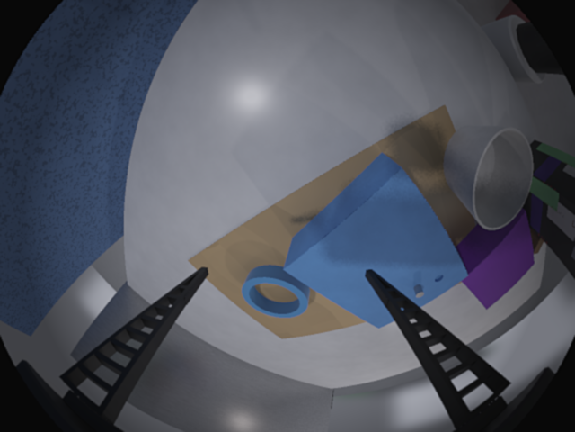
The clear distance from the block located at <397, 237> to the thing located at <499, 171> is 1.2 inches.
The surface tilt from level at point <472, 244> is 90 degrees.
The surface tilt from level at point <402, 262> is 0 degrees.
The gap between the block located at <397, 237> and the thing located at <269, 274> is 1.6 inches.
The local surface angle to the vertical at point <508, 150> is 7 degrees.
